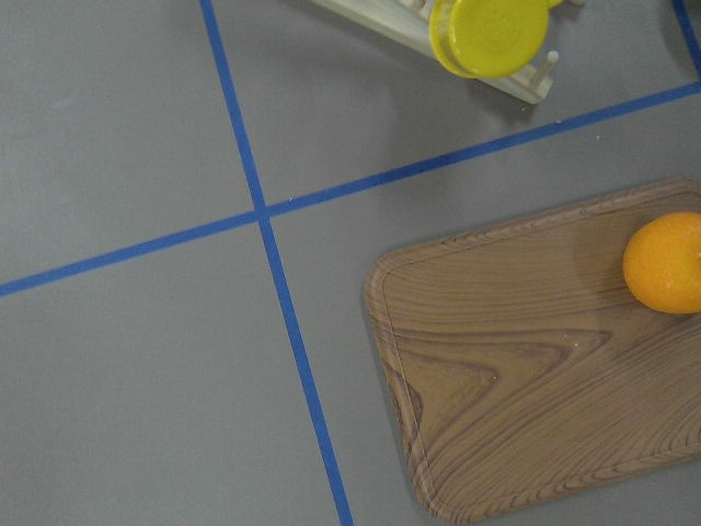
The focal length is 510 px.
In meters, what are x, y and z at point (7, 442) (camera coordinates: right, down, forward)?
(-0.283, 0.146, 0.416)

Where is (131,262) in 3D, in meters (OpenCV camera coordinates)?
(-0.184, -0.002, 0.429)

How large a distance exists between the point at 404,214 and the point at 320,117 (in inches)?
4.38

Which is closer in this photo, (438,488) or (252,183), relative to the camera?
(438,488)

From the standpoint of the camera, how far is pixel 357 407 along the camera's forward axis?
0.416m

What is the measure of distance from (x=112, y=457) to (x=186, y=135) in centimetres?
27.5

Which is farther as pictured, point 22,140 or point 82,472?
point 22,140

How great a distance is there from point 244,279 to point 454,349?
0.181 m

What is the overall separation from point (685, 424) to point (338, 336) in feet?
0.925

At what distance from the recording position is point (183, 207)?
43.3 cm

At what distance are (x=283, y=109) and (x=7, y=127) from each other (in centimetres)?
24.2

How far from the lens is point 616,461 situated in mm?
395

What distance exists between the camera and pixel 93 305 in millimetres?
426

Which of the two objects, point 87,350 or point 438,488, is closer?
point 438,488

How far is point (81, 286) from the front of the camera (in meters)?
0.428

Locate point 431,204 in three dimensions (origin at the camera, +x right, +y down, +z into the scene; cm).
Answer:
(6.8, -5.2, 43.2)

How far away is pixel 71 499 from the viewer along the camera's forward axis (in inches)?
16.17

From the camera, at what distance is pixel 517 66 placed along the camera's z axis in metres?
0.348

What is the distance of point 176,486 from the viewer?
41.1cm

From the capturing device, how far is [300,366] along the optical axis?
420 millimetres

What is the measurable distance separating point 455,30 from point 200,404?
1.123ft
